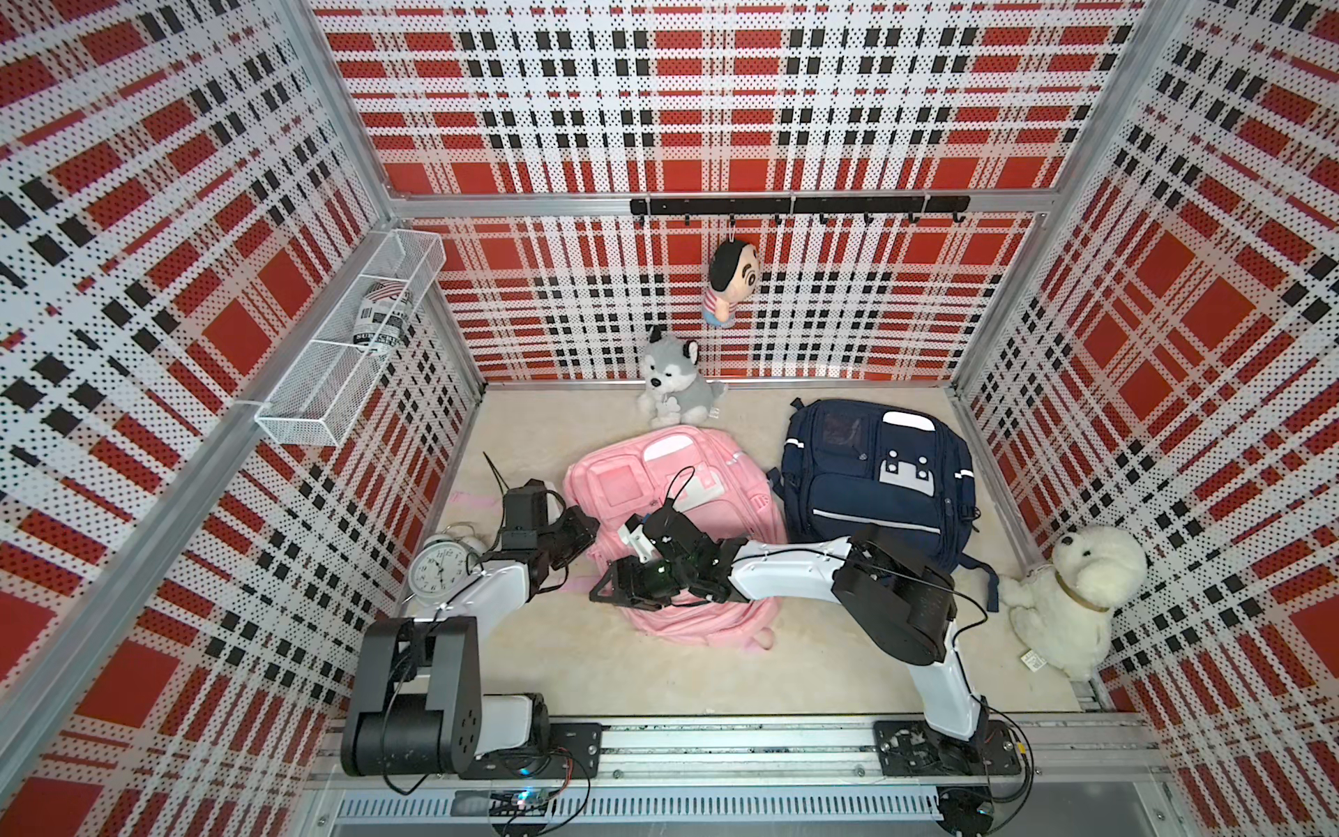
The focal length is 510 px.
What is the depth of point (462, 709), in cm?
43.6
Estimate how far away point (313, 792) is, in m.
0.724
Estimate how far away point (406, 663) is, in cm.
47.2
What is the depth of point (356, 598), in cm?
84.3
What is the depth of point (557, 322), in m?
1.158
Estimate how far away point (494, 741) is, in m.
0.561
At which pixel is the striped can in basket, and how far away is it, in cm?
(381, 320), 74.8 cm
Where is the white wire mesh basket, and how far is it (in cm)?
(318, 397), 70.2 cm
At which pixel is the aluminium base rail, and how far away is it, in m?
(812, 750), 0.760 m
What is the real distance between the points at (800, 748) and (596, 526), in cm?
47.3
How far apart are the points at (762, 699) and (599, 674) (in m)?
0.264
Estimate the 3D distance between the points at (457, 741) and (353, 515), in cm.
56.7
